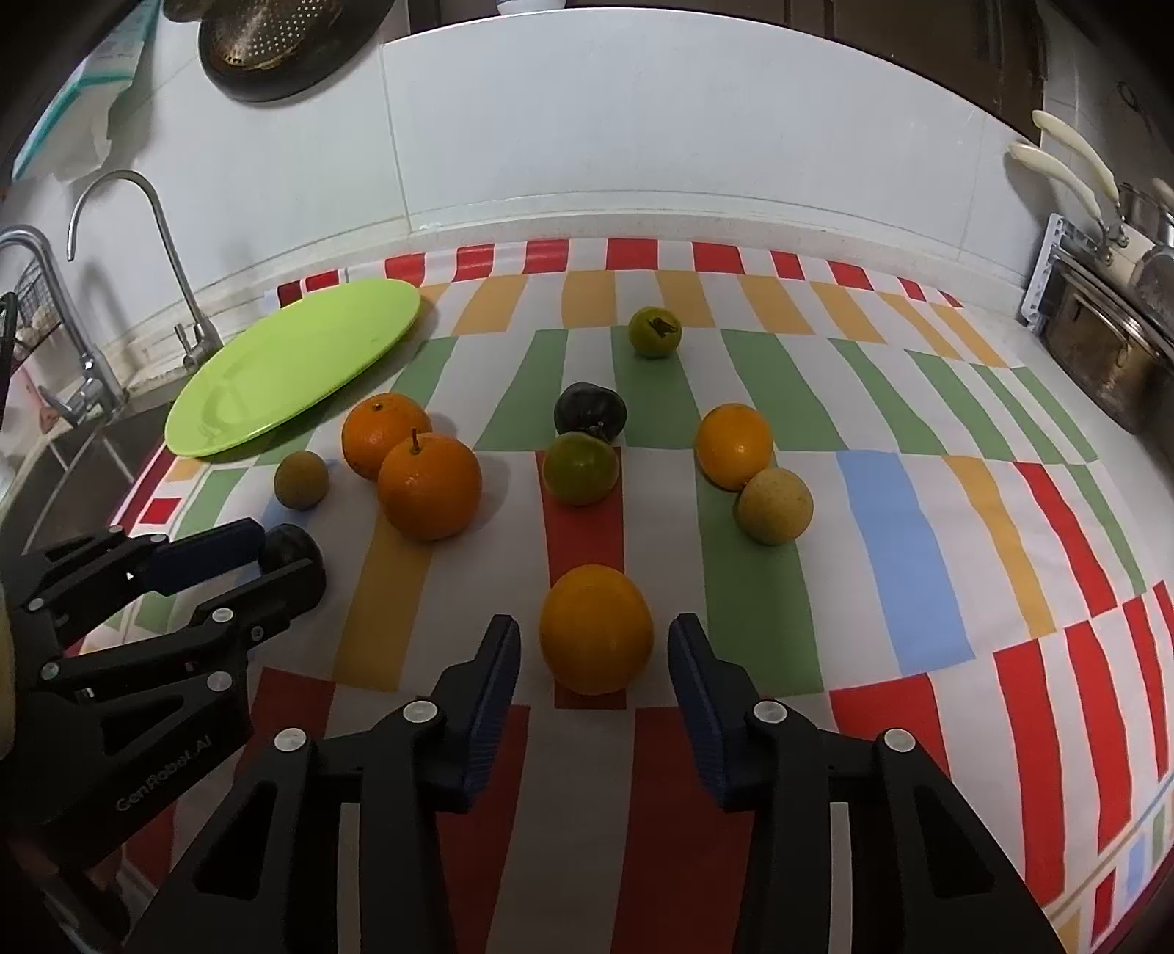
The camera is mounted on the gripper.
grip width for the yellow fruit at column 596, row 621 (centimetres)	3.0
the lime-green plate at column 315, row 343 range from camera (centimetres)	28.3
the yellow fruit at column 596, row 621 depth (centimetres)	11.4
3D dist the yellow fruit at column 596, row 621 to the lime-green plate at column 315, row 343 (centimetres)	31.3
